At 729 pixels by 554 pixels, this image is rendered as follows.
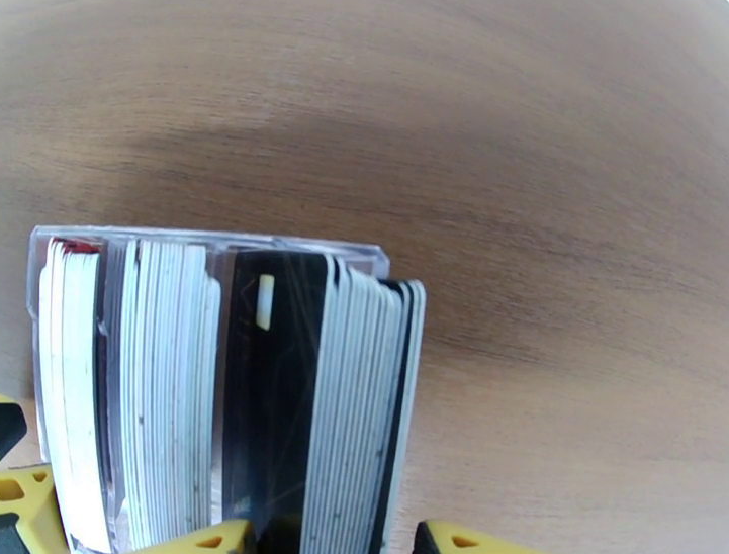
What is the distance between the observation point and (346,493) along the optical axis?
2.77 inches

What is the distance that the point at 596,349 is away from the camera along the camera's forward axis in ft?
0.49

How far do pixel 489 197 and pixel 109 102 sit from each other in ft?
0.50

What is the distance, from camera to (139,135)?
138 millimetres

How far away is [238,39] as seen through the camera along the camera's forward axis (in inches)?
5.48

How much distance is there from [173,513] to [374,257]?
9.9 cm

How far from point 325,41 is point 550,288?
0.12 m

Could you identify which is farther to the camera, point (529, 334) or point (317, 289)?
point (529, 334)

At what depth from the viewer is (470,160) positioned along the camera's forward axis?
0.15m

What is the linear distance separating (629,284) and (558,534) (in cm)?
11.7

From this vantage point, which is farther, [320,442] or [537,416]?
[537,416]

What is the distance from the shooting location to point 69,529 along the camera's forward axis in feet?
0.27

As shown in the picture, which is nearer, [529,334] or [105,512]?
[105,512]

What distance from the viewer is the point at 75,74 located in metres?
0.14

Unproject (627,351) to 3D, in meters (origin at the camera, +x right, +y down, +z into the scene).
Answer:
(0.112, 0.029, 0.152)

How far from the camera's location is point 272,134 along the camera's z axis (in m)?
0.14

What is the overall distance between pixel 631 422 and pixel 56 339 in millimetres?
214

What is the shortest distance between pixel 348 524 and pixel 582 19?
0.696ft

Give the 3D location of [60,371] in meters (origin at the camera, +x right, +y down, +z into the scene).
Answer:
(-0.076, 0.022, 0.083)

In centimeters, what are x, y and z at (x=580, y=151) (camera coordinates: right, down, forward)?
(8.6, -5.2, 14.8)

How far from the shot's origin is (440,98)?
14.4 cm
